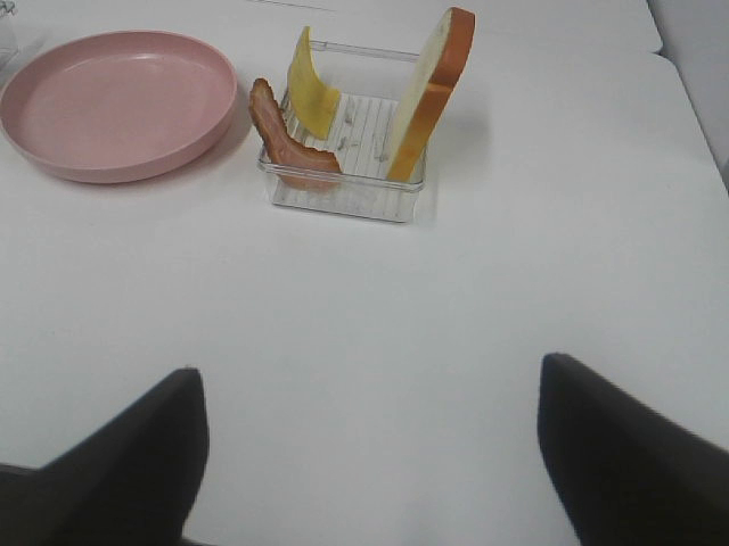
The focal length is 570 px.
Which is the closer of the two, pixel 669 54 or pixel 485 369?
pixel 485 369

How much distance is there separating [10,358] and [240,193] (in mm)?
205

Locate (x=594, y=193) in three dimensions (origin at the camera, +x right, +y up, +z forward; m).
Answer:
(0.204, 0.052, 0.511)

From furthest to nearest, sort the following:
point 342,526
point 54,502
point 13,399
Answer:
point 13,399 → point 342,526 → point 54,502

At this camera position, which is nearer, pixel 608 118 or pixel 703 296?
pixel 703 296

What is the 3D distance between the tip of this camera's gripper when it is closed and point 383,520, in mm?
239

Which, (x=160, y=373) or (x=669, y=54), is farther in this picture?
(x=669, y=54)

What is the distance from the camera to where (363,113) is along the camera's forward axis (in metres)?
0.568

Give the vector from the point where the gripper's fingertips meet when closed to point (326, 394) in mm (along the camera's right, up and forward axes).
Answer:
(-26, -61, 253)

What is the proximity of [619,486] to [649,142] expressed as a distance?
0.548m

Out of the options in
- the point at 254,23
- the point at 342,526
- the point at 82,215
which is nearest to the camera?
the point at 342,526

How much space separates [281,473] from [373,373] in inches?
3.40

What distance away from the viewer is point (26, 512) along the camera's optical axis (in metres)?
0.069

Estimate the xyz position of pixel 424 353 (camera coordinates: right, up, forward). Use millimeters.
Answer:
(41, -70, 397)

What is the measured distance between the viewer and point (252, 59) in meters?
0.613

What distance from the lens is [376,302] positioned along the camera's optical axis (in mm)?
422

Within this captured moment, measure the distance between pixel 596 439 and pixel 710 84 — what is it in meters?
0.607

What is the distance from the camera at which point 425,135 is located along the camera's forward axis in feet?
1.495

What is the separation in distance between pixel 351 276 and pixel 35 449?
9.06 inches

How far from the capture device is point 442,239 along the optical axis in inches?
18.37

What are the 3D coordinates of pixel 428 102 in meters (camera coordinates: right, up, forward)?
(0.049, 0.114, 0.435)

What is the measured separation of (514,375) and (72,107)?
456mm

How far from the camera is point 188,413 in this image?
10.7 cm

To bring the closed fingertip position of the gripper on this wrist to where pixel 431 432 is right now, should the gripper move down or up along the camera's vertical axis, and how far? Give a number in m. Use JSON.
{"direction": "down", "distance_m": 0.083}

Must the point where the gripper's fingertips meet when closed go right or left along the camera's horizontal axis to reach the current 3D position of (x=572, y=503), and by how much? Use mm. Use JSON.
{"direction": "right", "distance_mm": 38}

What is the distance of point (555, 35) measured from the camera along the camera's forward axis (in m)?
0.681

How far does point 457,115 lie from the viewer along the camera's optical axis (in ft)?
1.880
